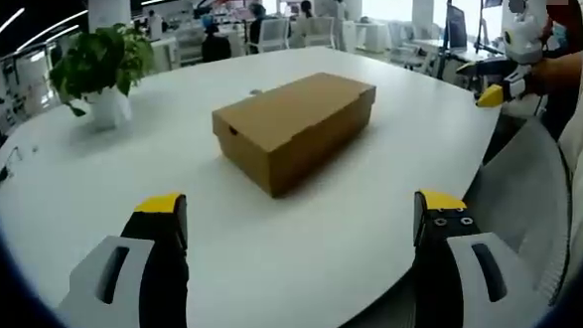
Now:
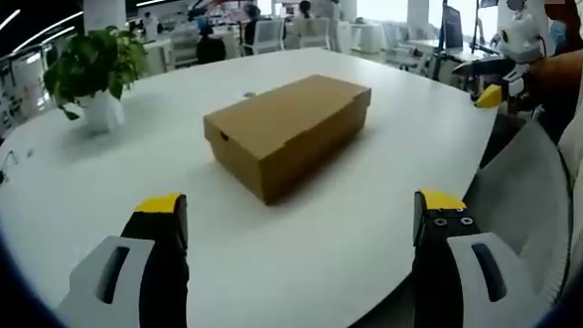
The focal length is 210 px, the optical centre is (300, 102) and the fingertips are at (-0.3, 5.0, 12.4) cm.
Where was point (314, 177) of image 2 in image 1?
[318, 173]
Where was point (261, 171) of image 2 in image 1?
[269, 164]
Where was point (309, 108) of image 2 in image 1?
[314, 105]
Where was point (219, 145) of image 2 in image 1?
[228, 140]
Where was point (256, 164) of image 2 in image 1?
[265, 157]
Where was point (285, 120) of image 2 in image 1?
[292, 116]
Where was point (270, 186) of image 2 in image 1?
[277, 179]
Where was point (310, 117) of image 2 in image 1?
[315, 114]
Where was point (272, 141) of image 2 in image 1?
[279, 135]
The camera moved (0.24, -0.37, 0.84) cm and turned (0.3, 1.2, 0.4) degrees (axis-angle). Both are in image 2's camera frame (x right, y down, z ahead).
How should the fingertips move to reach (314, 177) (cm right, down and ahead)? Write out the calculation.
In image 1: (318, 173)
Lens distortion: small
Corrected for the turn = (318, 173) rotated by (-0.3, -1.2, -0.4) degrees = (314, 174)
Parallax in y = 174 − 177 = -3 px, too small to triangulate
Depth by eye ≈ 32.2 cm
Right of the camera ≈ 2.2 cm
Down from the camera ≈ 12.0 cm
Offset = (right, down, depth) − fingertips = (2.2, 12.0, 32.2) − (-0.3, 5.0, 12.4) = (2.5, 7.0, 19.8) cm
Would the fingertips close on that exact spot? no
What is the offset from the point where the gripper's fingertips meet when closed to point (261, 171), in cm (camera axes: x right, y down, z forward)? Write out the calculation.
In image 1: (269, 164)
Lens distortion: small
Corrected for the turn = (269, 164) rotated by (-0.3, -1.2, -0.4) degrees = (265, 166)
Parallax in y = 166 − 171 = -5 px, too small to triangulate
Depth by eye ≈ 23.7 cm
Right of the camera ≈ -4.7 cm
Down from the camera ≈ 8.2 cm
Offset = (right, down, depth) − fingertips = (-4.7, 8.2, 23.7) − (-0.3, 5.0, 12.4) = (-4.4, 3.2, 11.3) cm
Would the fingertips close on that exact spot? no
